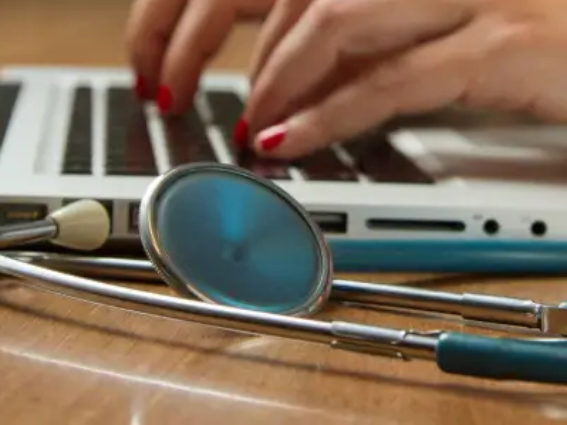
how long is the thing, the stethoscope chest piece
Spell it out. Forty-eight millimetres.
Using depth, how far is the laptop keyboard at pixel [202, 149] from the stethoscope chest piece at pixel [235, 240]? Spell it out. One hundred thirty-four millimetres.
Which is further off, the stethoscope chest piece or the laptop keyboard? The laptop keyboard.
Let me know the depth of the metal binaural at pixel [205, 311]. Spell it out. Four hundred millimetres.
